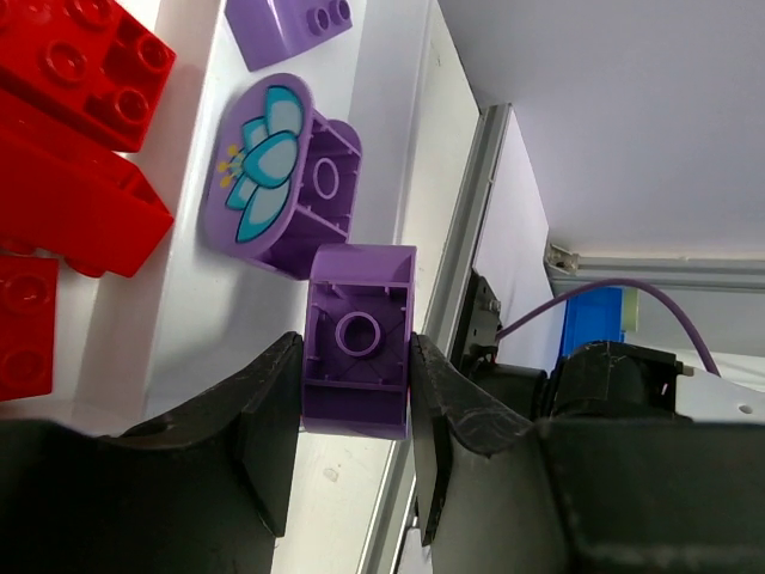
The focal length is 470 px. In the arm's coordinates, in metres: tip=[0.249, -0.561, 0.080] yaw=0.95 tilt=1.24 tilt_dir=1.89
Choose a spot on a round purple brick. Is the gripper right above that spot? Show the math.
Round purple brick: at (267, 166)
Where the gripper would land: (356, 344)
Error right in the image ≈ -0.018 m
Error up in the image ≈ 0.055 m
Image right, in the arm's axes = (cos(yaw), sin(yaw)) = (cos(0.95), sin(0.95)) = (0.582, 0.813)
Image up, in the arm's axes = (-sin(yaw), cos(yaw)) = (-0.813, 0.582)
Move = error right × image right + error up × image up = -0.018 × (0.582, 0.813) + 0.055 × (-0.813, 0.582) = (-0.055, 0.017) m
New position = tip + move = (0.249, -0.561) + (-0.055, 0.017) = (0.194, -0.544) m
Length of the move = √((-0.055)² + 0.017²) = 0.058 m
Lined up (within 0.02 m)? 0.058 ≥ 0.02, so no
